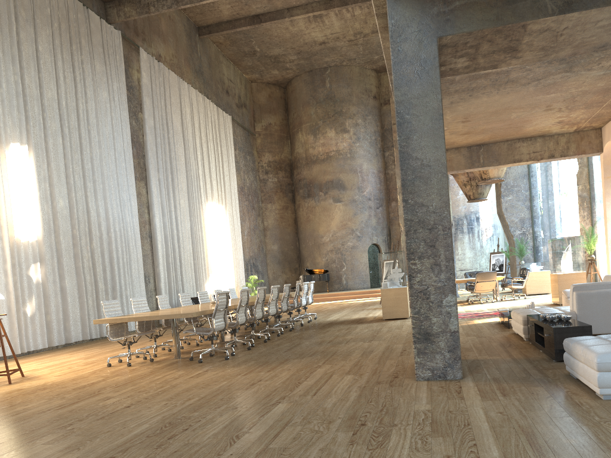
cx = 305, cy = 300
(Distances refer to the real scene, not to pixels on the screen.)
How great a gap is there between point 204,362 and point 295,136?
22083 millimetres

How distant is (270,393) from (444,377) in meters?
1.71

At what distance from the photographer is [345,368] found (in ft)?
20.3

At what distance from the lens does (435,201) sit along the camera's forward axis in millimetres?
5039

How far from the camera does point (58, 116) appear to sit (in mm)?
12274

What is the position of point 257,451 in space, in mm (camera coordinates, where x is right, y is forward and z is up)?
(-313, 3418, -990)

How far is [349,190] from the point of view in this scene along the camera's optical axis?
26.4m

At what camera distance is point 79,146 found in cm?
1292

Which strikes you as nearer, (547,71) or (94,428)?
(94,428)

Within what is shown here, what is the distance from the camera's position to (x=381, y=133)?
27.5 m

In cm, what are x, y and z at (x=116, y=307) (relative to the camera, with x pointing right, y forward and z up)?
(-304, 844, -12)

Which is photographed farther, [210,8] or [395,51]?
[210,8]

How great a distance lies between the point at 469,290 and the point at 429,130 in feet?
33.8

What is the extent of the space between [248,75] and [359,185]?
25.8 ft

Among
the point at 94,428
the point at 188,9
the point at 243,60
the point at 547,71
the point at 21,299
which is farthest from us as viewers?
the point at 243,60

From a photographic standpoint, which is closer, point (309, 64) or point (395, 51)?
point (395, 51)

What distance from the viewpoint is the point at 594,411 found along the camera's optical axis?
366 cm

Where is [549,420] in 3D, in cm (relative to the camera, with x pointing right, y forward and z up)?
(165, 355, -82)

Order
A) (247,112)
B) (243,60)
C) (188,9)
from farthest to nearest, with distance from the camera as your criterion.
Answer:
(247,112) > (243,60) > (188,9)

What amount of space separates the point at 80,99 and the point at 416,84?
11.0m

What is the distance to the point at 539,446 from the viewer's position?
3.07m

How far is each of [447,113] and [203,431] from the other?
25.4ft

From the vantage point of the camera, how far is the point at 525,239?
18.0m
